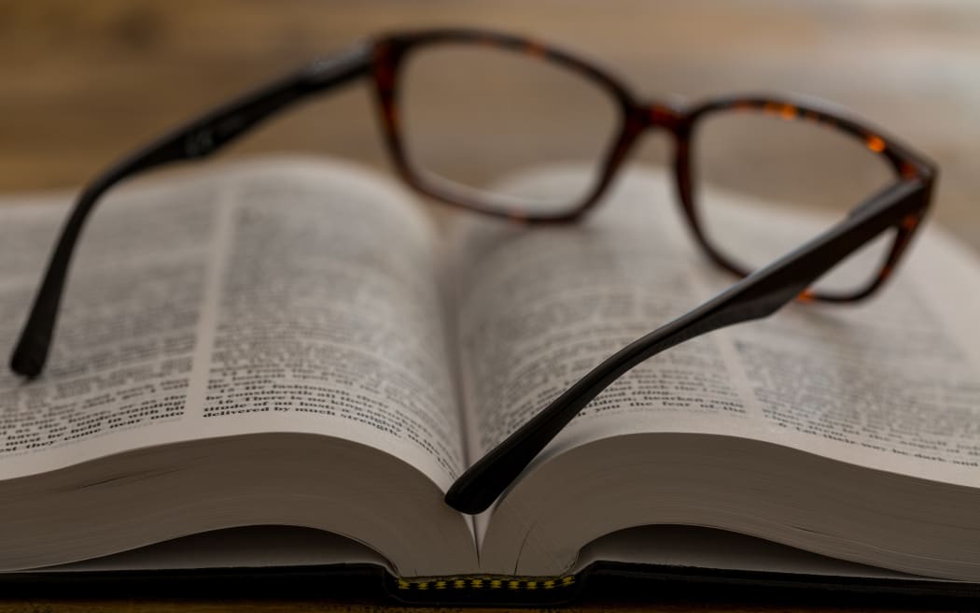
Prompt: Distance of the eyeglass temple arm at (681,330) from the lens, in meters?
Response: 0.286

